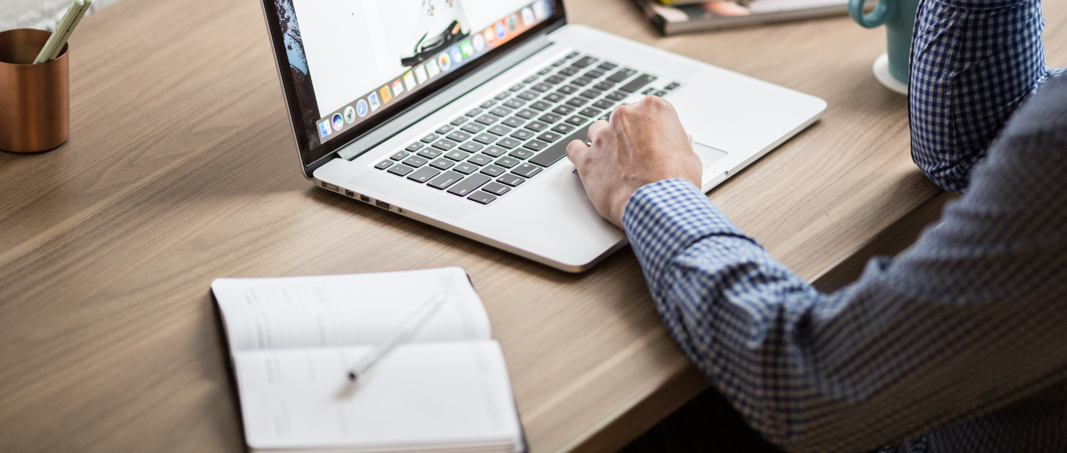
Question: Work out how long the notebook page located at (346, 308) is. Report lengths in inches. Return JSON.
Answer: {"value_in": 7.6}

Question: What's the biggest dimension of the laptop keyboard located at (518, 129) (inches)? Return JSON.
Answer: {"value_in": 10.7}

Question: Would you mind estimating how wide the shirt cuff located at (671, 222) is (inches)? Return JSON.
Answer: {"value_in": 2.9}

